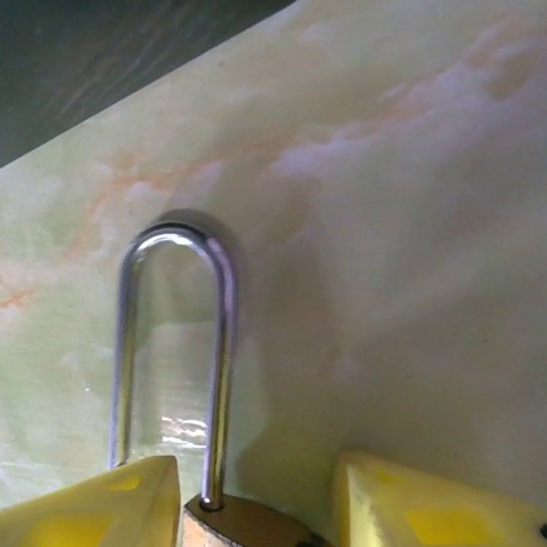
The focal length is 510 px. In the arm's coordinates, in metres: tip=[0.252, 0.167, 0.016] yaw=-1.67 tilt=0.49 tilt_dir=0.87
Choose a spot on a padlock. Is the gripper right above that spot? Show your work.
Padlock: at (235, 543)
Where the gripper would land: (271, 459)
Gap right in the image ≈ -0.004 m
Gap up in the image ≈ -0.011 m
Image right, in the arm's axes = (cos(yaw), sin(yaw)) = (cos(-1.67), sin(-1.67)) = (-0.099, -0.995)
Image up, in the arm's axes = (-sin(yaw), cos(yaw)) = (0.995, -0.099)
Move = gap right × image right + gap up × image up = -0.004 × (-0.099, -0.995) + (-0.011) × (0.995, -0.099) = (-0.011, 0.005) m
New position = tip + move = (0.252, 0.167) + (-0.011, 0.005) = (0.241, 0.172) m
Length of the move = √((-0.011)² + 0.005²) = 0.012 m
Lined up (within 0.02 m)? 0.012 < 0.02, so yes
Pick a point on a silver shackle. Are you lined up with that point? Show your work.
Silver shackle: at (174, 303)
Where the gripper would land: (271, 459)
Gap right in the image ≈ -0.020 m
Gap up in the image ≈ 0.030 m
Image right, in the arm's axes = (cos(yaw), sin(yaw)) = (cos(-1.67), sin(-1.67)) = (-0.099, -0.995)
Image up, in the arm's axes = (-sin(yaw), cos(yaw)) = (0.995, -0.099)
Move = gap right × image right + gap up × image up = -0.020 × (-0.099, -0.995) + 0.030 × (0.995, -0.099) = (0.032, 0.017) m
New position = tip + move = (0.252, 0.167) + (0.032, 0.017) = (0.284, 0.184) m
Length of the move = √(0.032² + 0.017²) = 0.036 m
Lined up (within 0.02 m)? 0.036 ≥ 0.02, so no
